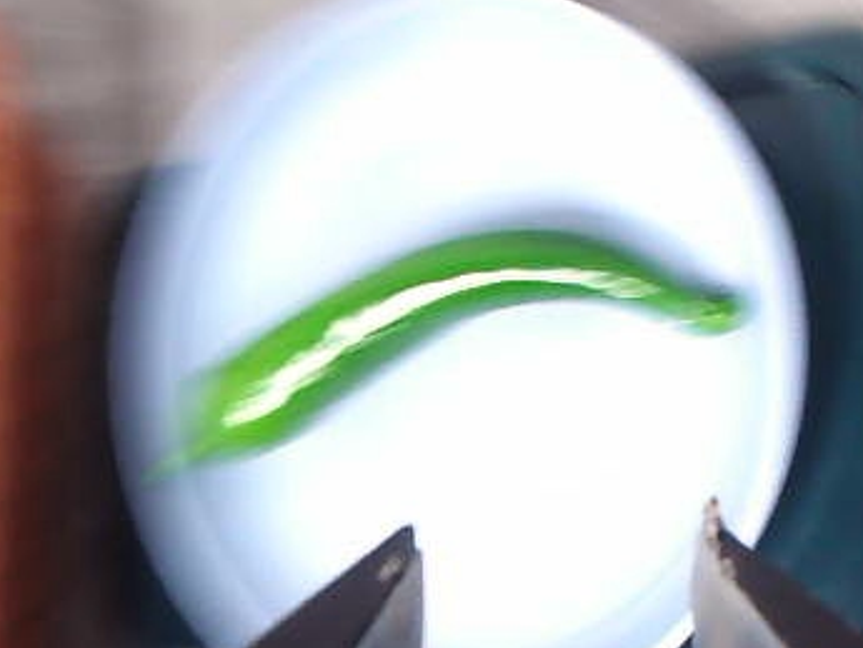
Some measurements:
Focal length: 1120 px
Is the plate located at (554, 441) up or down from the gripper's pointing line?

down

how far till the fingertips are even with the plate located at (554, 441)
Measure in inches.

6.1 in

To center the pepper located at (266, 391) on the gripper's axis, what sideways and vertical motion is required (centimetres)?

7.9 cm left / 5.2 cm down

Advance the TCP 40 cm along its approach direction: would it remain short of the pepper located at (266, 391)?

nope

